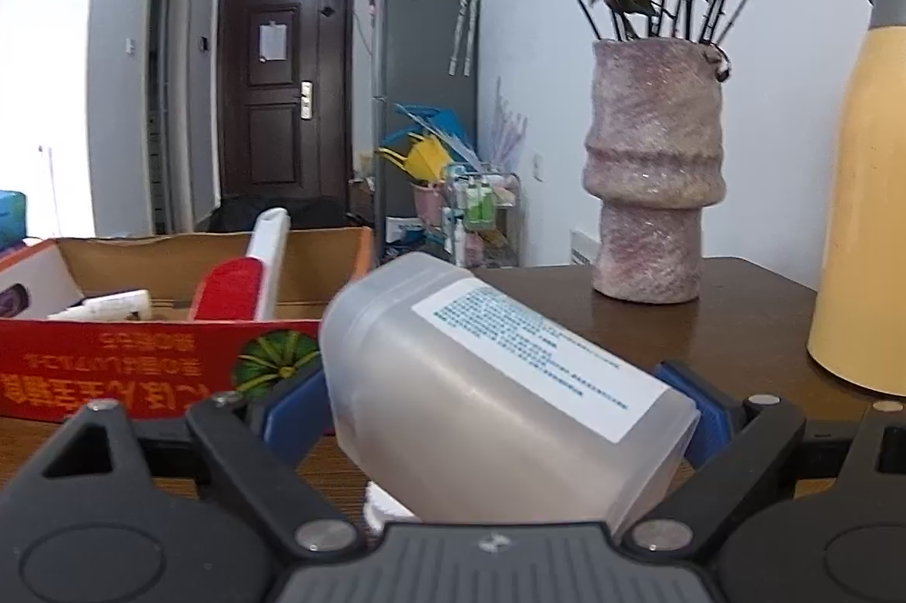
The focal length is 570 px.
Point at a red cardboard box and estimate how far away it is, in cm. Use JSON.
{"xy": [22, 366], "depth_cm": 24.9}
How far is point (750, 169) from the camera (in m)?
0.778
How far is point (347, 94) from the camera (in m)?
4.545
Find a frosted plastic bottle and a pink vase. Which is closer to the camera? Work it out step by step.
Frosted plastic bottle: pixel (479, 411), depth: about 9.4 cm
Pink vase: pixel (655, 137), depth: about 47.7 cm
Compare the depths: 9.4 < 47.7
Closer to the camera: frosted plastic bottle
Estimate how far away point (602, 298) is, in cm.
53.9
